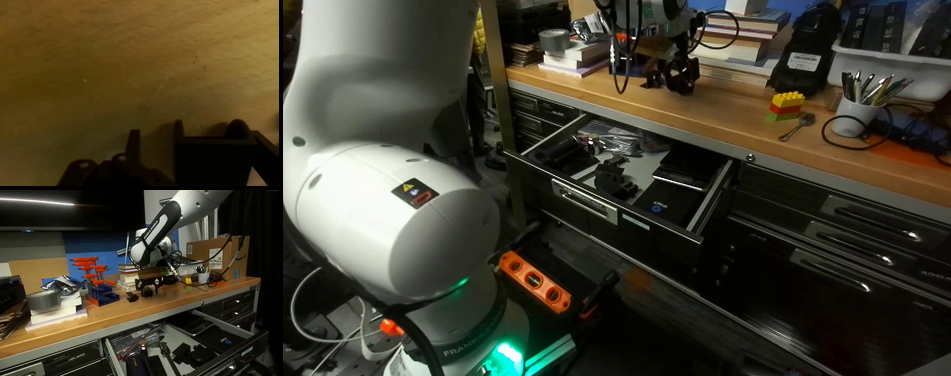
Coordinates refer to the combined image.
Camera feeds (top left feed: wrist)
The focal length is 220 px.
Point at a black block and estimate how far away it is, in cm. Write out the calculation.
Pixel: (215, 162)
Edges: (173, 154), (254, 155)
Span in the image = √((254 − 173)² + (155 − 154)²) = 81 px
True span ≈ 5.0 cm
Distance from the camera = focal length × true span / span in the image = 220 × 5.0 / 81 = 13.6 cm
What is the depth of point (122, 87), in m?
0.16
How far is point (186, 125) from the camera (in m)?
0.17
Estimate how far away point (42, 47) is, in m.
0.14
